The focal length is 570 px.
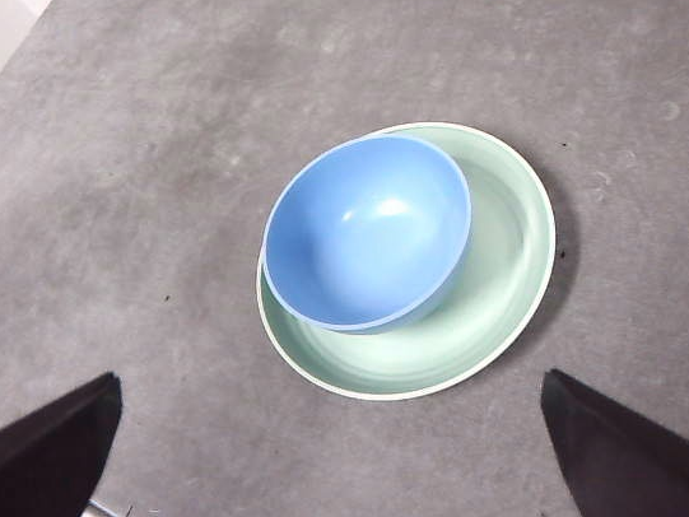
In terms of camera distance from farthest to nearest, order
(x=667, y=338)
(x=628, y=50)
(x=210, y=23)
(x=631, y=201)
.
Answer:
(x=210, y=23) > (x=628, y=50) > (x=631, y=201) > (x=667, y=338)

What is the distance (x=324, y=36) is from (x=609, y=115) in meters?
0.27

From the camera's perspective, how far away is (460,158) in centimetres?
40.6

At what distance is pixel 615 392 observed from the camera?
1.019 ft

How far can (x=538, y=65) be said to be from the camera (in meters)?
0.43

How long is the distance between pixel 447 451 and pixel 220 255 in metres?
0.24

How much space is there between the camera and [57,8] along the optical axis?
79.3cm

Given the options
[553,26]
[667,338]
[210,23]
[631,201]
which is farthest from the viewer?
[210,23]

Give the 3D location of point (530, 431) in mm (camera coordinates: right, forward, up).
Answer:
(101, 318, -94)

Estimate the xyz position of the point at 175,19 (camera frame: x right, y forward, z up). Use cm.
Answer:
(-19.5, 65.5, 27.5)

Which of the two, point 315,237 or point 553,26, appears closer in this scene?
point 315,237

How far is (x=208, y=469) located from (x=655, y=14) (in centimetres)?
43.8

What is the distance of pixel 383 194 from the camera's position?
41.8 cm

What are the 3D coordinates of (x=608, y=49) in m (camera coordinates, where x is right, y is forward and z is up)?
(0.185, 0.409, 0.148)

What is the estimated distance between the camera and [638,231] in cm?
34.4

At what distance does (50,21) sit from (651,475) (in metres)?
0.91

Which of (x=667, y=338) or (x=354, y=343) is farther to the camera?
(x=354, y=343)

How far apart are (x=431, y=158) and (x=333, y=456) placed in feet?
0.64

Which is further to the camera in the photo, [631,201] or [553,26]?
[553,26]

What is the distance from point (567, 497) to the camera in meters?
0.30

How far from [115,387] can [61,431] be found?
2.2 centimetres

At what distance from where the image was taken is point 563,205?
1.216 ft

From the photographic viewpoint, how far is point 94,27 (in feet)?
2.38
